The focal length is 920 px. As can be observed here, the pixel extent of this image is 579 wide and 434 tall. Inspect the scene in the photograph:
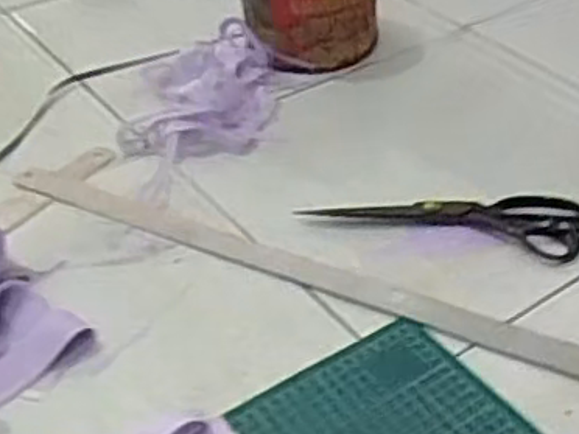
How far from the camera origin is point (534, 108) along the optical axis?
0.927 meters

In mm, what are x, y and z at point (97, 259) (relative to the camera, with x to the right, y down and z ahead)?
(-152, 34, 787)

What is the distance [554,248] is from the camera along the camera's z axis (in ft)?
2.432

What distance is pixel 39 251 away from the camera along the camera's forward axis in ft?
2.604

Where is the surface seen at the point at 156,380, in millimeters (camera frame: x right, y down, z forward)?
(-91, 116, 680)

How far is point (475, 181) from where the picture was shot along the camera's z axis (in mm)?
817

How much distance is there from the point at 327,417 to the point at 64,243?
288mm

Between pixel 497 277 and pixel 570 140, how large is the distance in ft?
0.714

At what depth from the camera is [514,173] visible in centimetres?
82.6

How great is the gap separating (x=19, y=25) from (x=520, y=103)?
0.620m

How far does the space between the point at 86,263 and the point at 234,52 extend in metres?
0.329

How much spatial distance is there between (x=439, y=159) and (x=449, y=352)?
0.261m

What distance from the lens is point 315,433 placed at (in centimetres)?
62.3

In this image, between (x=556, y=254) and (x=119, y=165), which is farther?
(x=119, y=165)

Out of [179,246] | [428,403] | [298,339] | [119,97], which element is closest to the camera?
[428,403]

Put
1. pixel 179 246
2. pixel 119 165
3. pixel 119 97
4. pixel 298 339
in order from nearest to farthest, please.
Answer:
1. pixel 298 339
2. pixel 179 246
3. pixel 119 165
4. pixel 119 97

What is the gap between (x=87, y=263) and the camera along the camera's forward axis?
0.781 meters

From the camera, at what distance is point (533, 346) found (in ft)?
2.169

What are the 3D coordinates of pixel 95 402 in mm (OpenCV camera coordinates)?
(-131, 128, 673)

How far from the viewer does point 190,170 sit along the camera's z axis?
88.3cm

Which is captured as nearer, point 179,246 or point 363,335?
point 363,335

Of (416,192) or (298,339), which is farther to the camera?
(416,192)

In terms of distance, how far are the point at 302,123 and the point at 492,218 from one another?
0.759 ft
